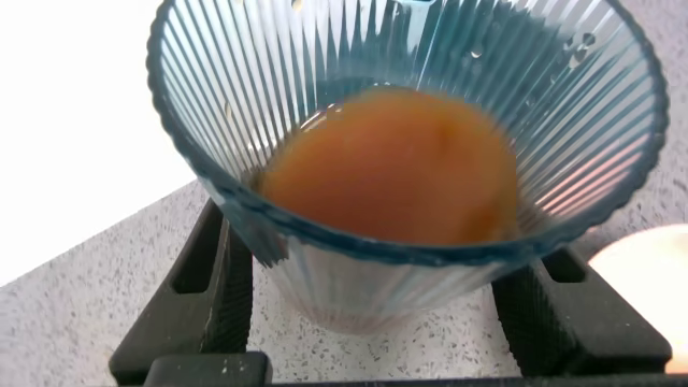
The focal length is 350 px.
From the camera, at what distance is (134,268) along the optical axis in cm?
31.8

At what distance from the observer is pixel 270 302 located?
0.892 feet

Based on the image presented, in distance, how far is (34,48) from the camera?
230 mm

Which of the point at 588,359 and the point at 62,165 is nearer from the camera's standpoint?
the point at 588,359

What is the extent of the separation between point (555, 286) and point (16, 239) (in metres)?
0.417

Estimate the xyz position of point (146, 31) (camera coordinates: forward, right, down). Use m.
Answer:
(0.253, -0.140, -0.118)

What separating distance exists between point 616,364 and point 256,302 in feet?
0.809

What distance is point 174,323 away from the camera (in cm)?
7.0

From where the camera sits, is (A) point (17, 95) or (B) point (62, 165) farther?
(B) point (62, 165)

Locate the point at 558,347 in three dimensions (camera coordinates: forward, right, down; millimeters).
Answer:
(71, 46, 32)

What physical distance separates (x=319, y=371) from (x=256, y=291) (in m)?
0.079

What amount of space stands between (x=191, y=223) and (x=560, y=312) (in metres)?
0.320

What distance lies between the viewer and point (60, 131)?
27.1 centimetres

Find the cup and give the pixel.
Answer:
[398,258]

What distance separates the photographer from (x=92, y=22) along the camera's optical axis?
0.235m

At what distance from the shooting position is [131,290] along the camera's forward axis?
1.004ft

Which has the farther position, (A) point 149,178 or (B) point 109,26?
(A) point 149,178

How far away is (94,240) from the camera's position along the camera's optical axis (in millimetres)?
347
